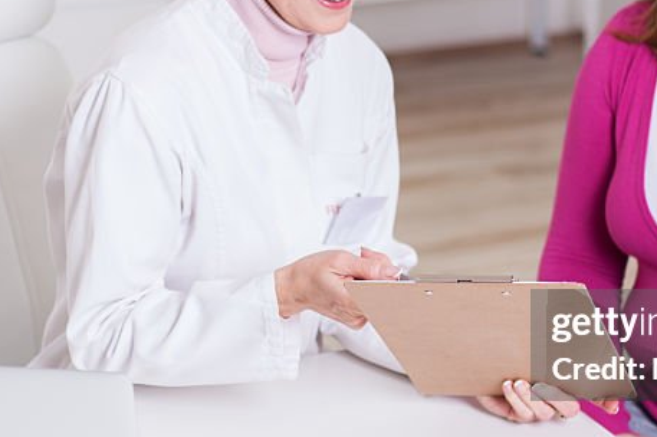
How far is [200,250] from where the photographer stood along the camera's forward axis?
76.1 inches

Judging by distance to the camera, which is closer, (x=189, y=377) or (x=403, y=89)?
(x=189, y=377)

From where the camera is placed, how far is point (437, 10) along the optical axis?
536cm

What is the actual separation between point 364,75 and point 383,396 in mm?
452

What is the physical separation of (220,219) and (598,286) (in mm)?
561

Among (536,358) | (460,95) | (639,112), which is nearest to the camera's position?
(536,358)

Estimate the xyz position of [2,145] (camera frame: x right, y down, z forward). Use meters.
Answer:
(-0.41, -0.09, 2.17)

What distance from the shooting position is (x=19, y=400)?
1438mm

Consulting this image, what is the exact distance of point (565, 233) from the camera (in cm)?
220

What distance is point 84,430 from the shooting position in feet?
4.71

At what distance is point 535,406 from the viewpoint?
5.76 feet

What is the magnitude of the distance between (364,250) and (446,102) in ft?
10.2

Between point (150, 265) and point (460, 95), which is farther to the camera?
point (460, 95)

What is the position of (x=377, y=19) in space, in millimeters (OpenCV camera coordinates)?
(152, -621, 5290)

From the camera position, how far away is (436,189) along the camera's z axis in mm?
4293

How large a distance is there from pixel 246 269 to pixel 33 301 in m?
0.39

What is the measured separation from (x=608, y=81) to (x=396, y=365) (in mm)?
502

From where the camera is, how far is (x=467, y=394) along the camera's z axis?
5.92 feet

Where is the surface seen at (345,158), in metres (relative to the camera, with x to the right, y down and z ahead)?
(0.02, -0.07, 2.08)

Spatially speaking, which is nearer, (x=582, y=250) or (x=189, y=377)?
(x=189, y=377)

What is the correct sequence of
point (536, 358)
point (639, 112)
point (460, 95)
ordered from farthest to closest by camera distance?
point (460, 95), point (639, 112), point (536, 358)

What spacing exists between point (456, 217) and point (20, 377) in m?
2.72

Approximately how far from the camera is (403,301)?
1.63 metres
